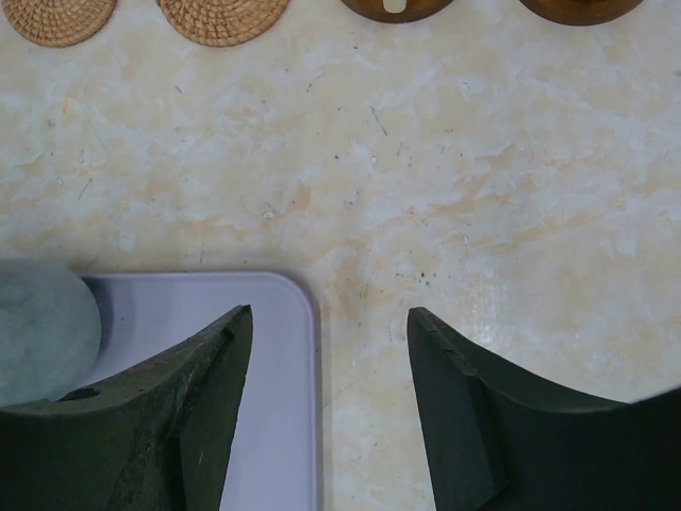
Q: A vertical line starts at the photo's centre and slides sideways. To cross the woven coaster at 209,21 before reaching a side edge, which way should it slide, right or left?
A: left
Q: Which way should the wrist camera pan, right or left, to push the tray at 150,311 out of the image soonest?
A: right
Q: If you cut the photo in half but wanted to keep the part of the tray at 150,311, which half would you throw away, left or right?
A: right
